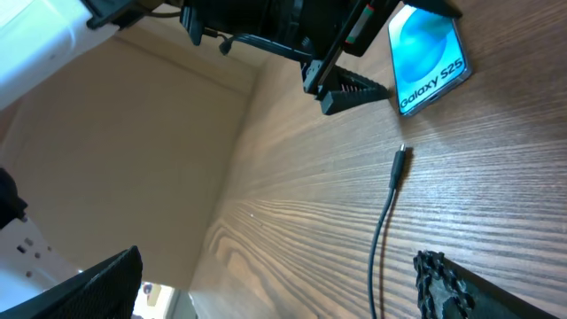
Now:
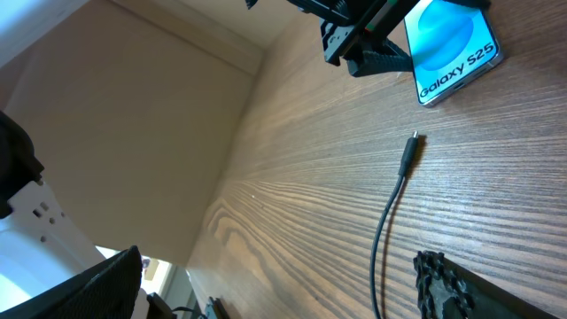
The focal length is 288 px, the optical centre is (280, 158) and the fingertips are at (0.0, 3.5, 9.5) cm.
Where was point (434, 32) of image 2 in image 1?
[413, 45]
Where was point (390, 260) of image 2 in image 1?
[386, 272]
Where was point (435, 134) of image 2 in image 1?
[421, 146]
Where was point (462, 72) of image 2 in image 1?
[436, 84]
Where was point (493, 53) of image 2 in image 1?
[462, 68]
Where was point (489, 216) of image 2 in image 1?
[477, 224]
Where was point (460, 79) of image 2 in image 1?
[434, 91]
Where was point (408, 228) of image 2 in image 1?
[402, 240]
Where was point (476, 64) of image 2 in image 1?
[448, 78]
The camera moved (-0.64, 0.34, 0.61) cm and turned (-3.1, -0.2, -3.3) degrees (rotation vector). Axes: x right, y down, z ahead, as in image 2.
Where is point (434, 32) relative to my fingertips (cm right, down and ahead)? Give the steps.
Same point in image 1: (413, 45)
Lens distortion: small
Without the rotation = (413, 45) rotated by (3.1, 0.2, 3.3) degrees = (424, 35)
Parallax in x = 424 - 434 = -10 px
Pixels from centre = 424 - 280 = 144 px
Depth = (focal length * move right - pixels from centre * move ahead) / parallax = (288 * (-0.64) - 144 * 0.61) / (-10) = (-184.32 - 87.84) / (-10) = -272.16 / (-10) = 27.2 cm
Right of the camera ≈ 14.7 cm
Down from the camera ≈ -12.1 cm
Offset = (right, down, depth) - fingertips = (14.7, -12.1, 27.2) - (0.0, 3.5, 9.5) = (14.7, -15.6, 17.7) cm
Between the fingers? no
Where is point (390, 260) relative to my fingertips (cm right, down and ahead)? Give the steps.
Same point in image 1: (386, 272)
Lens distortion: small
Without the rotation = (386, 272) rotated by (3.1, 0.2, 3.3) degrees = (379, 260)
Parallax in x = 379 - 390 = -11 px
Pixels from centre = 379 - 280 = 99 px
Depth = (focal length * move right - pixels from centre * move ahead) / parallax = (288 * (-0.64) - 99 * 0.61) / (-11) = (-184.32 - 60.39) / (-11) = -244.71 / (-11) = 22.2 cm
Right of the camera = (x - centre x) * depth / focal length = (390 - 280) * 22.2 / 288 = 8.5 cm
Down from the camera = (y - centre y) * depth / focal length = (260 - 158) * 22.2 / 288 = 7.9 cm
Offset = (right, down, depth) - fingertips = (8.5, 7.9, 22.2) - (0.0, 3.5, 9.5) = (8.5, 4.4, 12.7) cm
Between the fingers? no
